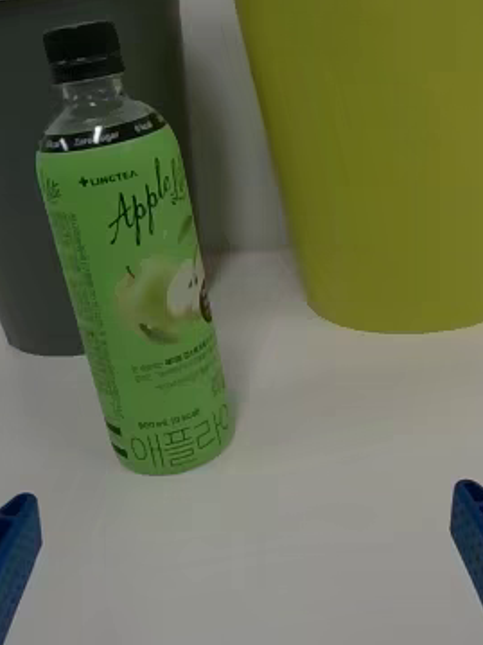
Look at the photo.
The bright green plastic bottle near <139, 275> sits 0.301 metres from the camera.
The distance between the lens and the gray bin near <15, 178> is 0.428 metres.
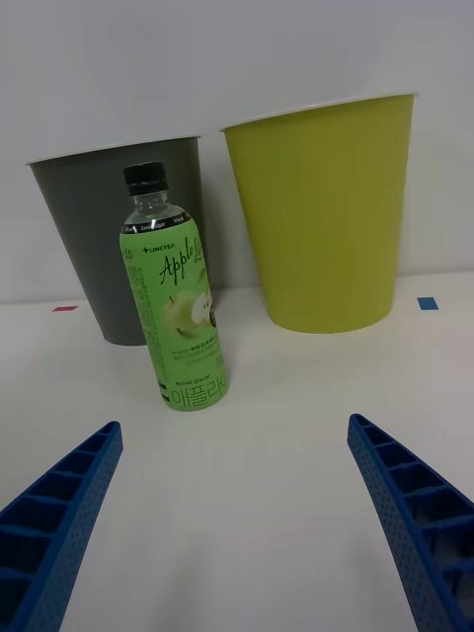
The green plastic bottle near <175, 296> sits 0.300 metres from the camera.
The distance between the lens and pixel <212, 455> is 0.296 metres.
